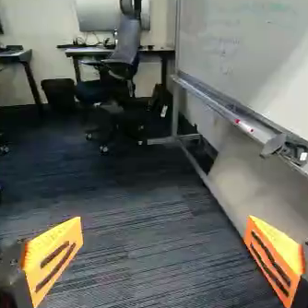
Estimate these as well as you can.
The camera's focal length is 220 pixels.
[INFO] the point at (x=156, y=221) camera range: 1.37 meters
[INFO] deeper object, the bin @ (x=60, y=91) vs the whiteboard @ (x=297, y=53): the bin
[INFO] the point at (x=25, y=88) depth (from camera): 3.00 meters
[INFO] estimated depth of the point at (x=120, y=244): 1.23 meters
[INFO] the point at (x=25, y=88) / the whiteboard @ (x=297, y=53) distance: 3.18 meters
